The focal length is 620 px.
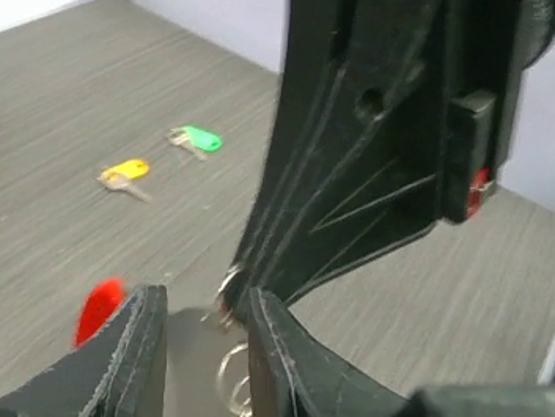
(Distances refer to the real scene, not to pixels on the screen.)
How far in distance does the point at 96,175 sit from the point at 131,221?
0.070m

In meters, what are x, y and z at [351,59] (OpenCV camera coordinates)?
(0.021, -0.042, 0.179)

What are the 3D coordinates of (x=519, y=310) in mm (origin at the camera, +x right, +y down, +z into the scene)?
(217, 93, 574)

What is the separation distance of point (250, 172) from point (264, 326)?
1.731 feet

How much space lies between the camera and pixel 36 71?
2.280ft

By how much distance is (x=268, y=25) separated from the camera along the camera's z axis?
83.1 centimetres

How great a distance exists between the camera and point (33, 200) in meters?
0.537

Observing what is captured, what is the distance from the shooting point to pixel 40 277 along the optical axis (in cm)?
47.5

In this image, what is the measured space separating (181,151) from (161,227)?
11.9cm

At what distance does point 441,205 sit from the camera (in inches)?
8.60

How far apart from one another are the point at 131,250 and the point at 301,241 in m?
0.354

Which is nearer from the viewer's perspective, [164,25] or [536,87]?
[536,87]

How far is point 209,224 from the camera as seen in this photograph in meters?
0.566

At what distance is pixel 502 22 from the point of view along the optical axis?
0.180 metres

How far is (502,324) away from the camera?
55.5 cm

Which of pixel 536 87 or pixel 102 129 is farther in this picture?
pixel 536 87

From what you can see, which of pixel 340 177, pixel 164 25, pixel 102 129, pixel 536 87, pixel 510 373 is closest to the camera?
pixel 340 177

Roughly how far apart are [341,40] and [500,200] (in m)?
0.568

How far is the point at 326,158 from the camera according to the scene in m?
0.185

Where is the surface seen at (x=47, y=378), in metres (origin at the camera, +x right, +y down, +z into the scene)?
(-0.033, 0.025, 0.086)

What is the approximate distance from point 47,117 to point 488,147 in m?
0.533

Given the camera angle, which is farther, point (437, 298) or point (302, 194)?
point (437, 298)

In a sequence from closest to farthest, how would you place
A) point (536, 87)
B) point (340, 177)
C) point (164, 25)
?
point (340, 177) → point (536, 87) → point (164, 25)
